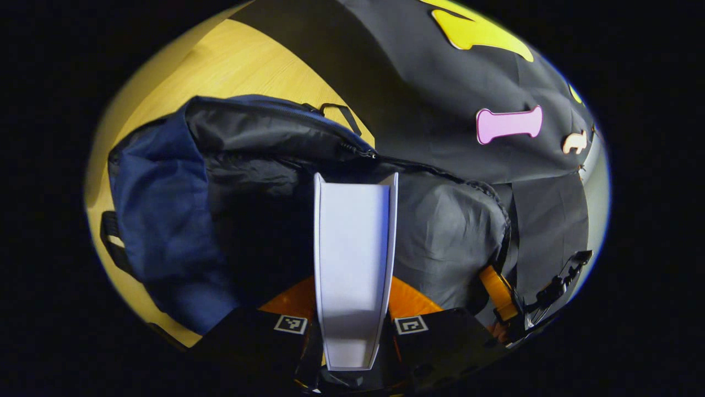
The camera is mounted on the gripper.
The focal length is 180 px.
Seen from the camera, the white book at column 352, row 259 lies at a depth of 83 mm.
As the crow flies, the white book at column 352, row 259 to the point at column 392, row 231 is 25 mm.
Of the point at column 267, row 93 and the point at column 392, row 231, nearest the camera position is the point at column 392, row 231.
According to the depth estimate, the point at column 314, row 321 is 72 mm from the camera.
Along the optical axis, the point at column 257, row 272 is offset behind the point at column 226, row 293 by 35 mm.
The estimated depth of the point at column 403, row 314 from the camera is 74 mm.
